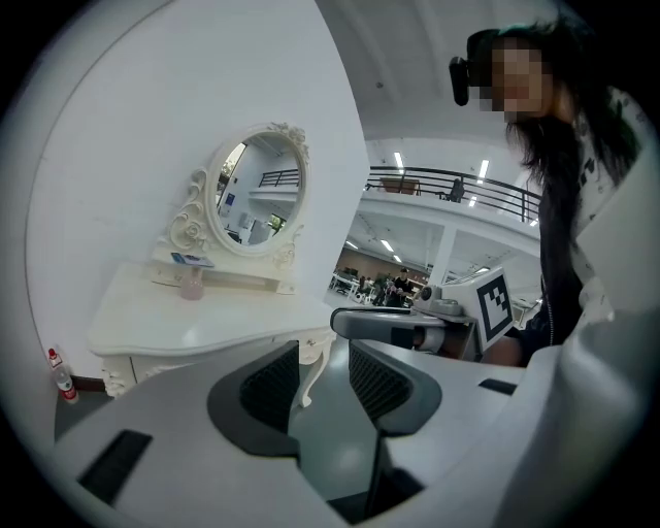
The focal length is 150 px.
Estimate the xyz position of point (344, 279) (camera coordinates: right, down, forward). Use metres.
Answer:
(0.693, 0.693, 6.216)

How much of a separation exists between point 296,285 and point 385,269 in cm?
589.3

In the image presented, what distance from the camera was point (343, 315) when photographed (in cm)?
13.3

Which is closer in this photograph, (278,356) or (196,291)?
(278,356)

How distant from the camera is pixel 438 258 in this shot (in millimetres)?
2310

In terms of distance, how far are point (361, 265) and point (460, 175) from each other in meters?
4.733

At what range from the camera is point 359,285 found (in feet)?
20.696

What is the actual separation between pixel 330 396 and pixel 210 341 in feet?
4.320

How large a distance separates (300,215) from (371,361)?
0.874 metres

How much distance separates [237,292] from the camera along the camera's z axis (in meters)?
0.599

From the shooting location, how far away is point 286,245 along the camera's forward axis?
2.865 ft

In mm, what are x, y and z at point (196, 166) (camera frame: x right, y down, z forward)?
(-484, -356, 415)

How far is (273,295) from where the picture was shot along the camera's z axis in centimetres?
74.8

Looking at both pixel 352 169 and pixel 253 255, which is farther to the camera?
pixel 352 169

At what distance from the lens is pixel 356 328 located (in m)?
0.127

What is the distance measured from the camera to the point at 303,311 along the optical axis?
2.329 feet

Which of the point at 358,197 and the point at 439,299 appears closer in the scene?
the point at 439,299

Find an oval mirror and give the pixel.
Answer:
(257,190)
